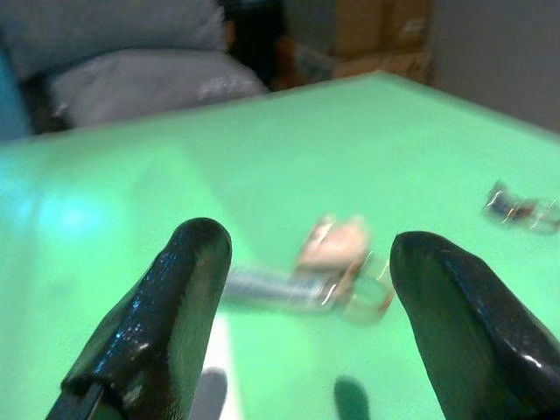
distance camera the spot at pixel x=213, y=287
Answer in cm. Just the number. 9.1
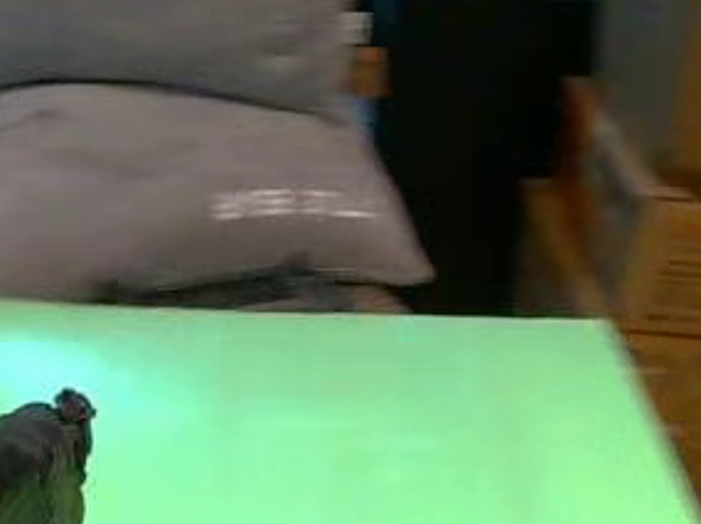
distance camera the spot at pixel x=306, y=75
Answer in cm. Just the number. 89.7
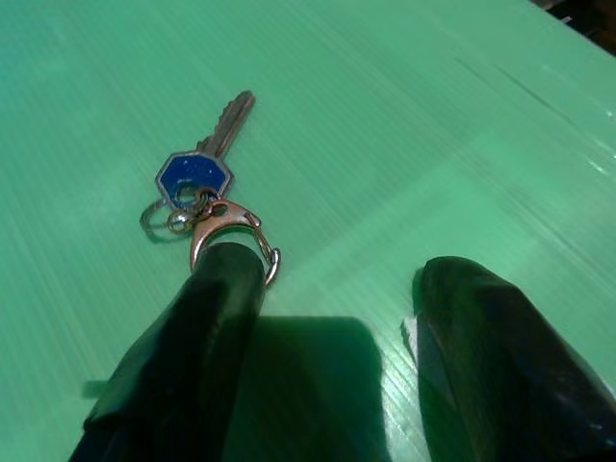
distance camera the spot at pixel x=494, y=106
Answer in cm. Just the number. 13.1
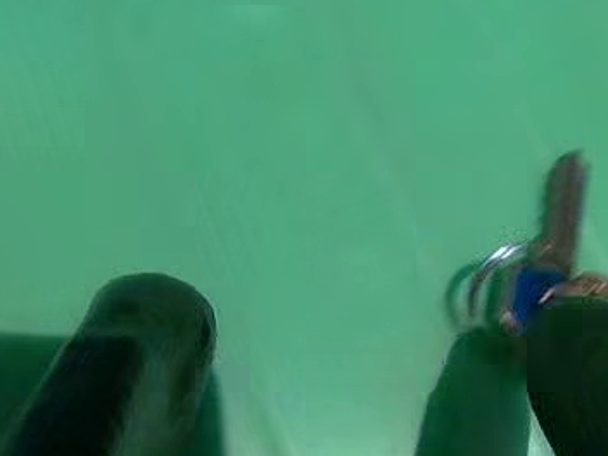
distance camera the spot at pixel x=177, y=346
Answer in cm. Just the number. 8.0
